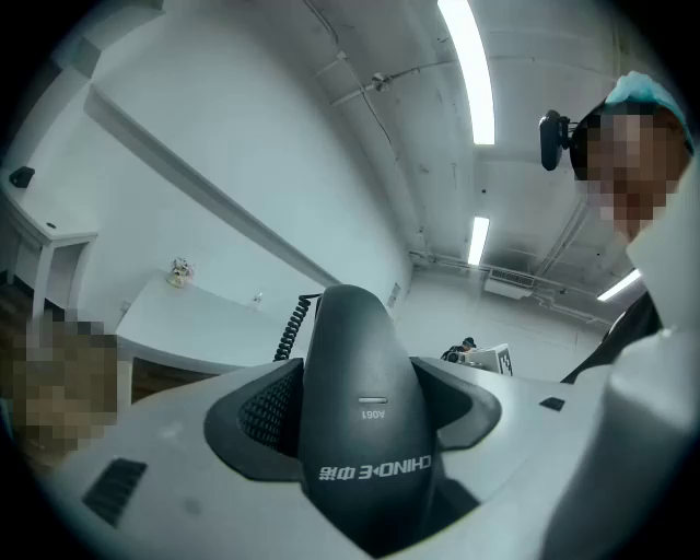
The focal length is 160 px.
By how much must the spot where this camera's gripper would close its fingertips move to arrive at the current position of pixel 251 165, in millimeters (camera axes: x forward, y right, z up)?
(864, -751, 906)

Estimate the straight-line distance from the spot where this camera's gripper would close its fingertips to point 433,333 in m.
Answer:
3.760

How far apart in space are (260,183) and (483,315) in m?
4.181

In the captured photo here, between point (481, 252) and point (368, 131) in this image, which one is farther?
point (481, 252)

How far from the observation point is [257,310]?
1.323m

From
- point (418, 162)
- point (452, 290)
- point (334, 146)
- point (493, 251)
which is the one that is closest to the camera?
point (334, 146)

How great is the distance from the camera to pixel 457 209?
210.9 cm

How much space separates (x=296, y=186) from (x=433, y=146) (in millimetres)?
1618

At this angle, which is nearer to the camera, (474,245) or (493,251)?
(474,245)

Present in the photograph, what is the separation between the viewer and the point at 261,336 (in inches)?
37.01

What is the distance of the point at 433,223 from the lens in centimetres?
260.4

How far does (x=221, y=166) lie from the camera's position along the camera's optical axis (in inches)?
32.48

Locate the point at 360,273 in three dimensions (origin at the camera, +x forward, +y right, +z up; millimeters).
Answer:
(2329, 133, 85)

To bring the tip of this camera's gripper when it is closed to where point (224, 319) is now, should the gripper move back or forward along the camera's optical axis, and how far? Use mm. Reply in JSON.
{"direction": "forward", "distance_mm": 727}

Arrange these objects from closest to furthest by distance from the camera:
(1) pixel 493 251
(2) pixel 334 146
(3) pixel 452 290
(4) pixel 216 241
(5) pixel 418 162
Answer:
1. (4) pixel 216 241
2. (2) pixel 334 146
3. (5) pixel 418 162
4. (1) pixel 493 251
5. (3) pixel 452 290

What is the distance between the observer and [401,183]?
184.4 cm

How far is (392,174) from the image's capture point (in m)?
1.975

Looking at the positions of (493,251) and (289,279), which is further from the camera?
(493,251)

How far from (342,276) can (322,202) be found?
0.903m

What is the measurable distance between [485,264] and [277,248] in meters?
3.471

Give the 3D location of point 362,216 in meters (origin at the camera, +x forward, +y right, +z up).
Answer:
(2.080, 0.152, 0.840)

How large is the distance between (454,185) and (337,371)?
256.6 cm

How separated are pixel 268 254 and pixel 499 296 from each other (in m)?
4.207

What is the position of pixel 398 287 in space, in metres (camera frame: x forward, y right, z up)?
(3.457, 1.021, -0.153)

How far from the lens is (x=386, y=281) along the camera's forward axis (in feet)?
9.830

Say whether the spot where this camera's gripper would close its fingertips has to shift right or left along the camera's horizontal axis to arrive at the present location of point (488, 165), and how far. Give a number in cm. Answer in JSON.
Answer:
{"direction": "right", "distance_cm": 160.8}

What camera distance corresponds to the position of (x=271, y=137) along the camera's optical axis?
99.9 centimetres
